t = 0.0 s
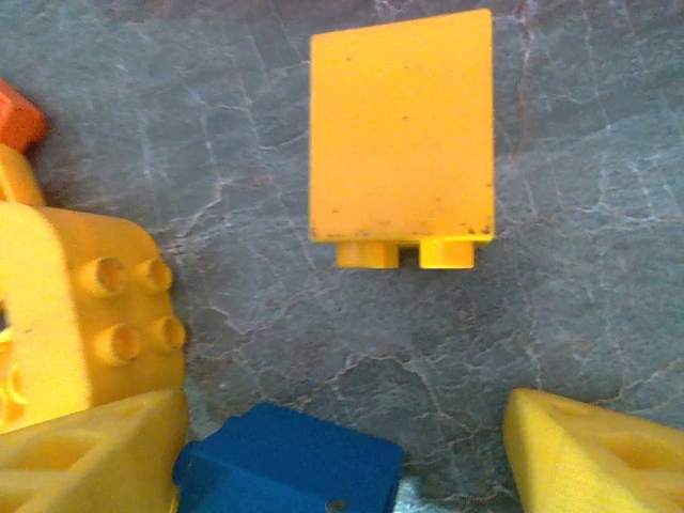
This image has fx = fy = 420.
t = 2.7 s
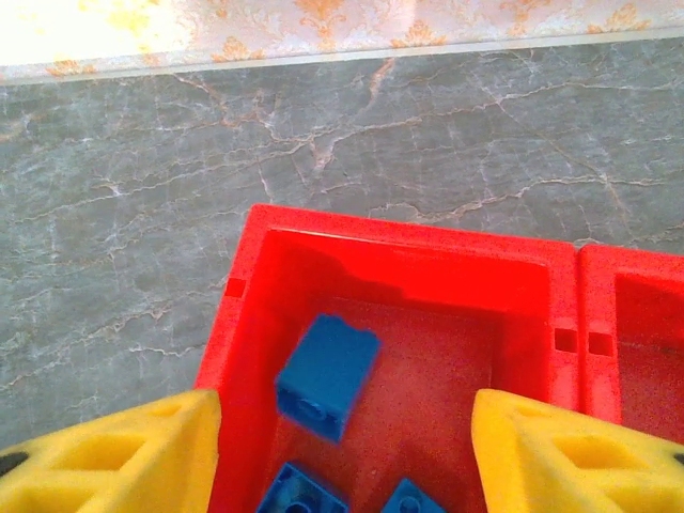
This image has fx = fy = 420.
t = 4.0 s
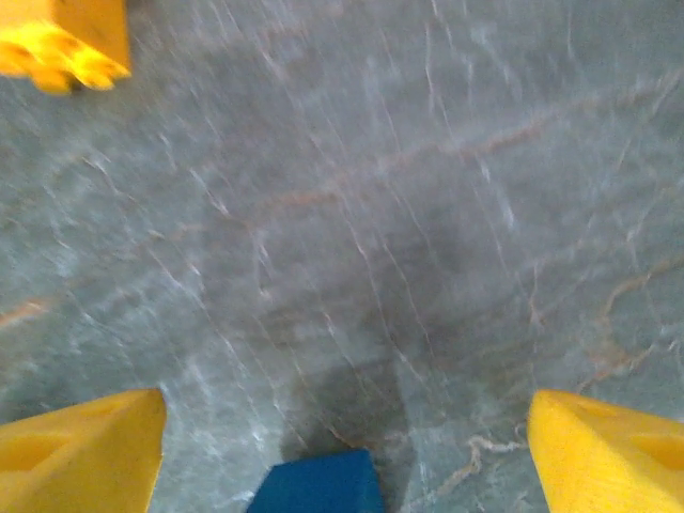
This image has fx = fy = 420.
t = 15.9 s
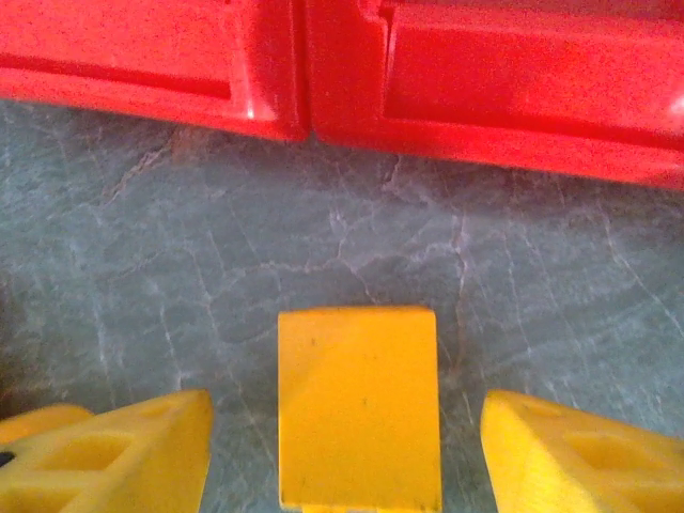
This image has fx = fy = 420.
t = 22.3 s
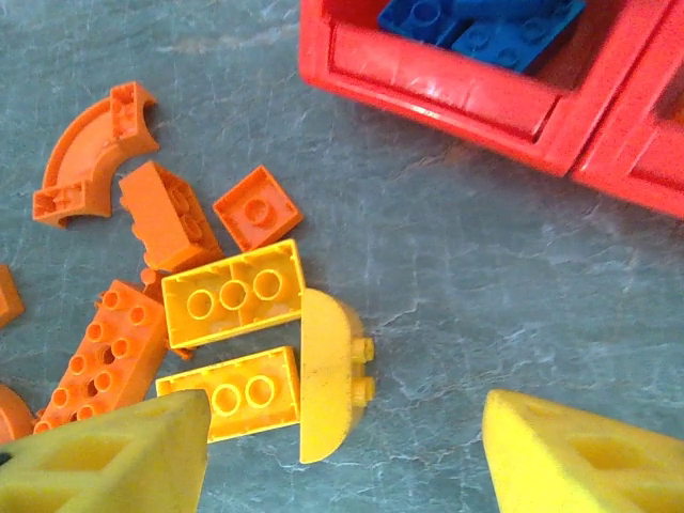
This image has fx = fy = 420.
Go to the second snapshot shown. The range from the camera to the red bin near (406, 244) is 15.1 cm.
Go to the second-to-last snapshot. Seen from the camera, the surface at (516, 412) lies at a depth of 7.7 cm.
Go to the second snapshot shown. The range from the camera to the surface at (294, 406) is 17.8 cm.
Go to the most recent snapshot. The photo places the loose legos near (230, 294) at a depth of 18.2 cm.
